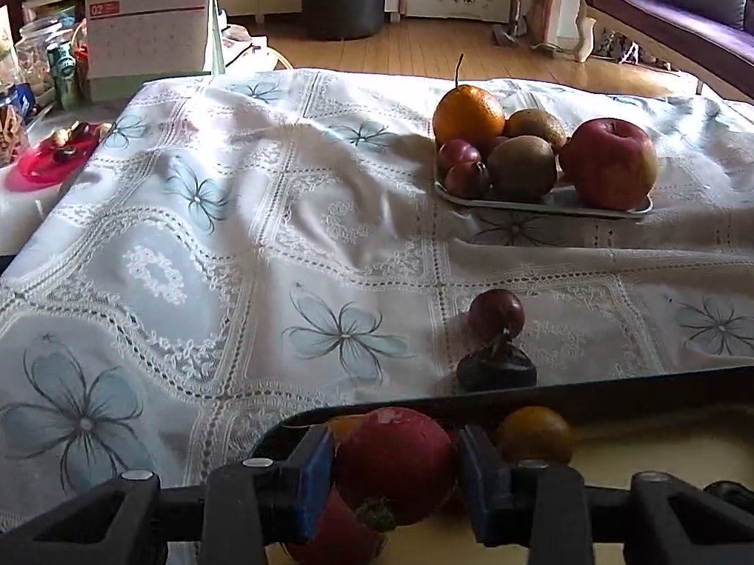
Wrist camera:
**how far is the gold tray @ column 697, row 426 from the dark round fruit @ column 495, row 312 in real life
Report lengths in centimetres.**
About 14.4 cm

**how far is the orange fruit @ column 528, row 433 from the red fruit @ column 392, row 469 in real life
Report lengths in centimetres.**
About 12.9 cm

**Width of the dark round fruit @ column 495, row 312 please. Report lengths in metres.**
About 0.037 m

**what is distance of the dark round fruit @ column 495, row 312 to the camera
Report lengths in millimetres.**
About 346 mm

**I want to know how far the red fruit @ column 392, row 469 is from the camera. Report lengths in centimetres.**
About 13.5 cm

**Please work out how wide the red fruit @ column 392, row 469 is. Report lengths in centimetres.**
About 3.2 cm

